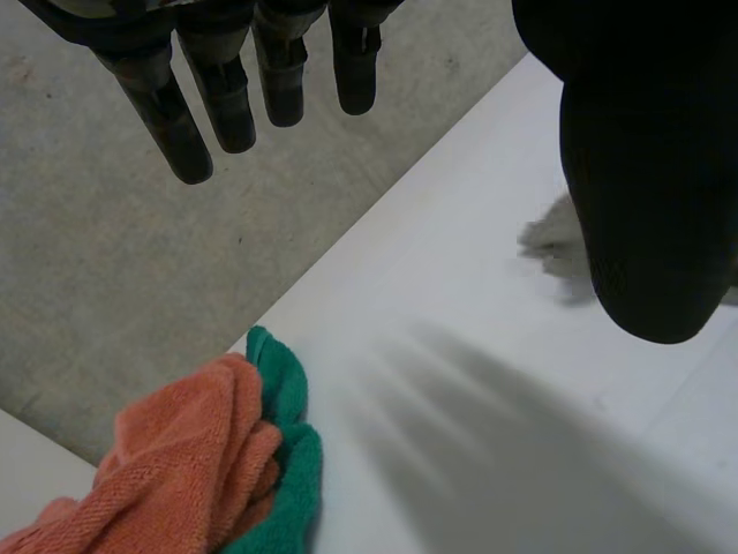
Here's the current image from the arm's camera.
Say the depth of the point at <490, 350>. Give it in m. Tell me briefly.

Seen from the camera, the point at <490, 350> lies at a depth of 0.269 meters.

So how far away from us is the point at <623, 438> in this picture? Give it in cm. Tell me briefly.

The depth of the point at <623, 438> is 17.9 centimeters.

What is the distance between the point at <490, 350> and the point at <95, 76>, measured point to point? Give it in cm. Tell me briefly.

The point at <95, 76> lies at a distance from the point at <490, 350> of about 56.7 centimeters.

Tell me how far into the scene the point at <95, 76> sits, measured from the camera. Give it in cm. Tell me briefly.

The point at <95, 76> appears at a camera distance of 54.3 centimeters.

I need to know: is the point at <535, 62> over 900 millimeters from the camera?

nope

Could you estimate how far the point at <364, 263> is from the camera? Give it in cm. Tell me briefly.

The distance from the camera to the point at <364, 263> is 51.9 centimeters.

